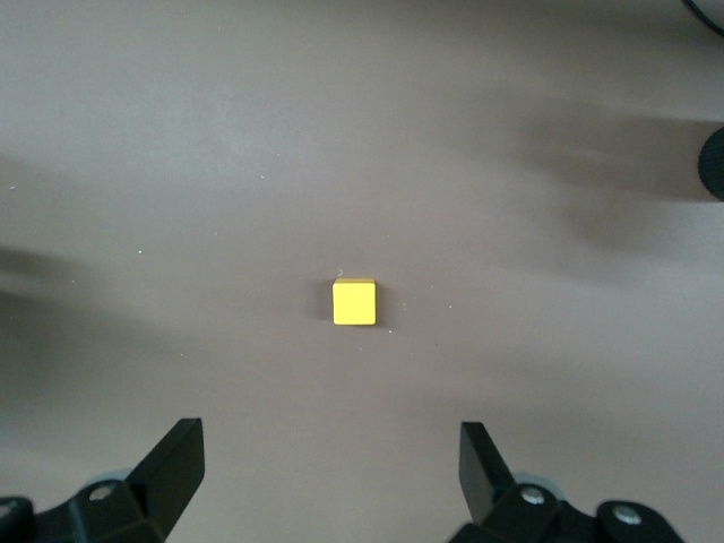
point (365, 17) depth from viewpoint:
20.9 inches
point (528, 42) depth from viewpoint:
20.7 inches
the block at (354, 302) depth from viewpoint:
20.3 inches
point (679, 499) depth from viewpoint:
22.7 inches
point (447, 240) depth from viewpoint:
21.8 inches
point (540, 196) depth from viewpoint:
21.4 inches
